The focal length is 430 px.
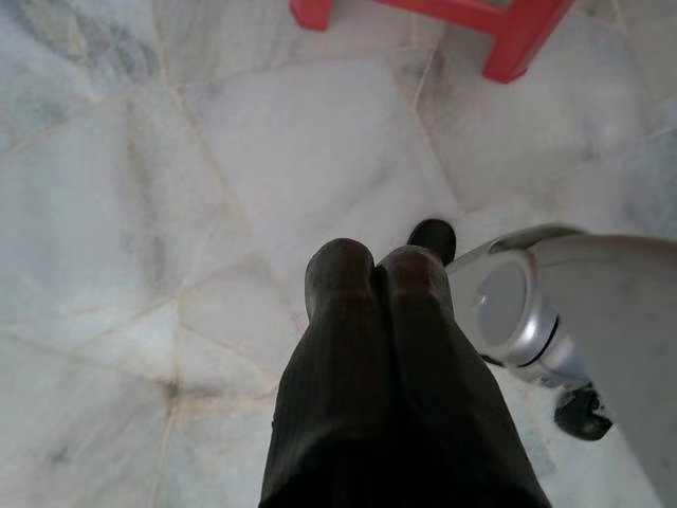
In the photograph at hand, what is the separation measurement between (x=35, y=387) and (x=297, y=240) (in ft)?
1.563

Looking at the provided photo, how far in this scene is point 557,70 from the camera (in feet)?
2.009

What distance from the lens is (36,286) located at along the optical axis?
2.160 ft

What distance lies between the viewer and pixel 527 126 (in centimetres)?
61.9

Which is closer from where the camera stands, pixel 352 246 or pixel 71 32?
pixel 352 246

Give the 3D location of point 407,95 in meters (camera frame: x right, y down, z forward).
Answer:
(0.097, -0.229, 0.620)

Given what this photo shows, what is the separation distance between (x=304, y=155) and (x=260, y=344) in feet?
0.956

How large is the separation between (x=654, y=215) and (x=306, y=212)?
51.4cm

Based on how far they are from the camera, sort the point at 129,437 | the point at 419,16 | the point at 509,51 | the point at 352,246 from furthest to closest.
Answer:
the point at 129,437
the point at 419,16
the point at 509,51
the point at 352,246

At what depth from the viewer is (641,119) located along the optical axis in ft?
2.021

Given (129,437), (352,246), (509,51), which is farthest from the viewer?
(129,437)

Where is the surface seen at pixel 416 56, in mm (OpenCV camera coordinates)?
(109, -285, 615)

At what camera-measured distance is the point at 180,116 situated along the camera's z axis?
24.83 inches

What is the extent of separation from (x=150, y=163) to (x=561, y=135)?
1.991 feet

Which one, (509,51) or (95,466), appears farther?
(95,466)

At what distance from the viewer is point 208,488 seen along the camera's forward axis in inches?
26.39

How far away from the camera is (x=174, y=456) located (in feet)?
2.193

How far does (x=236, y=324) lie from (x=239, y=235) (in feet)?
0.442

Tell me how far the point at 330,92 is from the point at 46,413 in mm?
665

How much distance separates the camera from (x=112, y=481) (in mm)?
676

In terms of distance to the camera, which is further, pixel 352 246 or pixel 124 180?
pixel 124 180

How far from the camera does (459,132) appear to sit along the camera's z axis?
62.2 cm

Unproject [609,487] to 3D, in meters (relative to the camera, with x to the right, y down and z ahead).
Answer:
(0.422, 0.366, 0.665)
